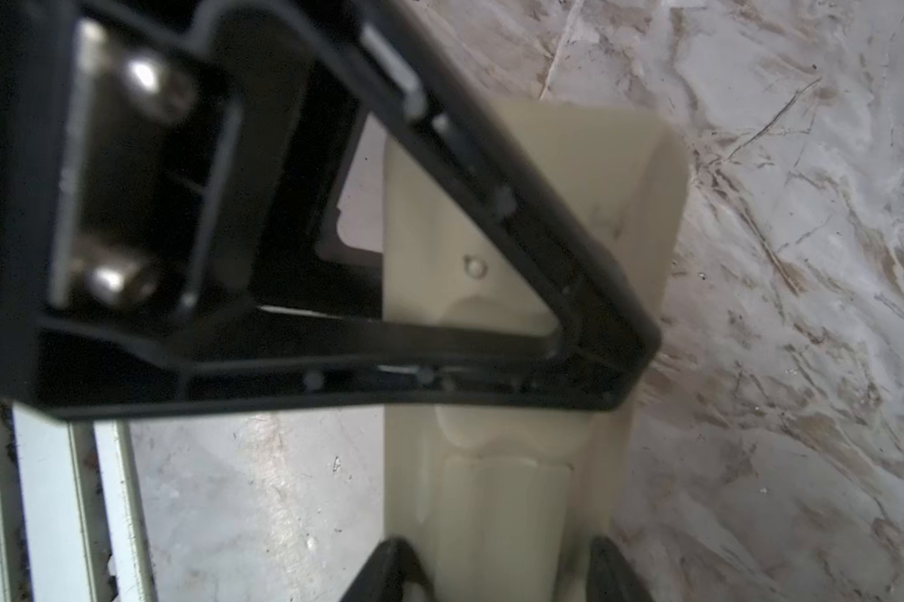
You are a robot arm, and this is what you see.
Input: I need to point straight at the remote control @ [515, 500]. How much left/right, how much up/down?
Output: Right: 5 millimeters, up: 23 millimeters
